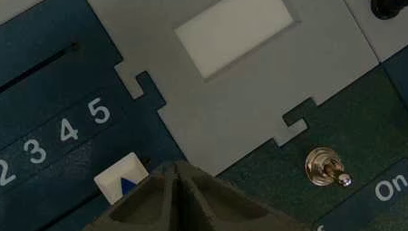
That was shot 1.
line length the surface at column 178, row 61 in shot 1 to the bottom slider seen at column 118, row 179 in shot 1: 0.055 m.
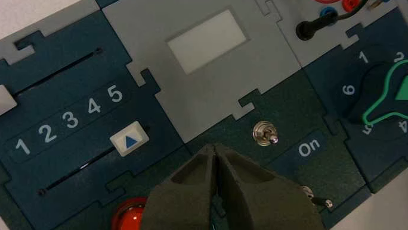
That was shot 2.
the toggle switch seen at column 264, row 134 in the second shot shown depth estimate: 0.174 m.
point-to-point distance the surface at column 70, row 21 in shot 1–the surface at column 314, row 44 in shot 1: 0.105 m.
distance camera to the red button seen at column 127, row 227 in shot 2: 0.148 m.
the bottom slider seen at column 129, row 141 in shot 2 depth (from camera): 0.142 m.
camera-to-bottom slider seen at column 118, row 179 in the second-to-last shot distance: 0.144 m.
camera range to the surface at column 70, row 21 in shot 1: 0.151 m.
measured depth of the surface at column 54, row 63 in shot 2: 0.147 m.
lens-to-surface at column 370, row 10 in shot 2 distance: 0.195 m.
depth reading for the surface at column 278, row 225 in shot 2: 0.071 m.
